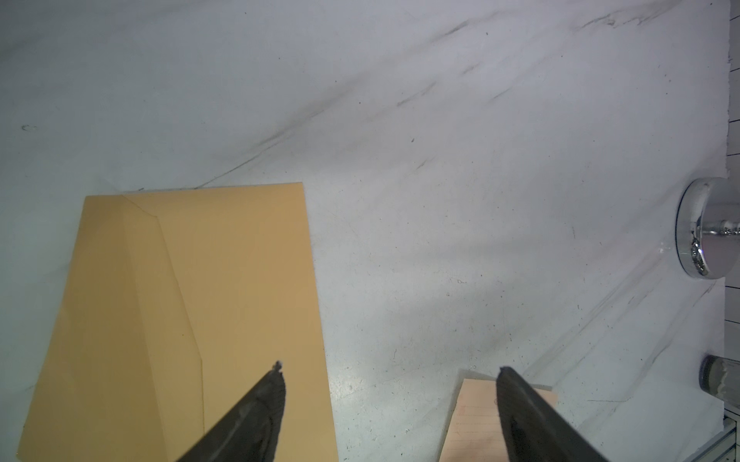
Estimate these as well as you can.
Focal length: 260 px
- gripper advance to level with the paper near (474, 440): 9 cm
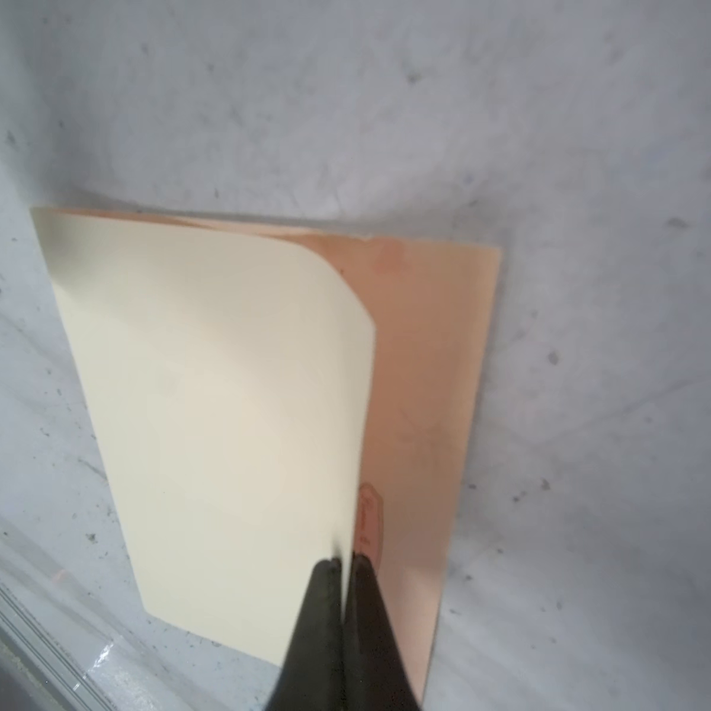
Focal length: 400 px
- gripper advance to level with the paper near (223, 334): 2 cm
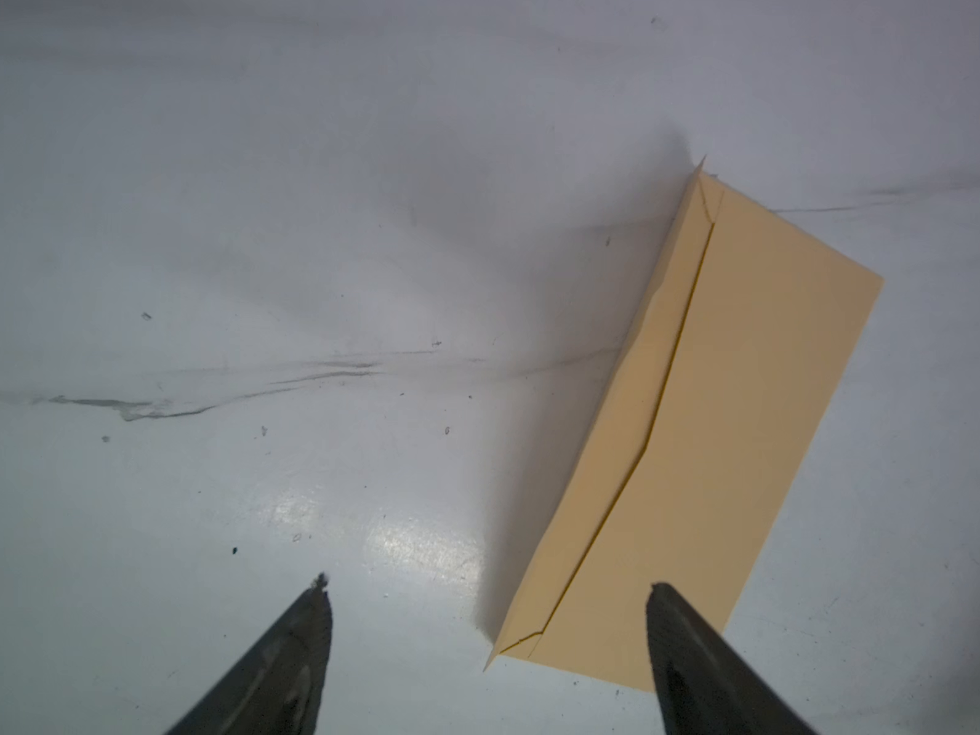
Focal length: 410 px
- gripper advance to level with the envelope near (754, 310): 12 cm
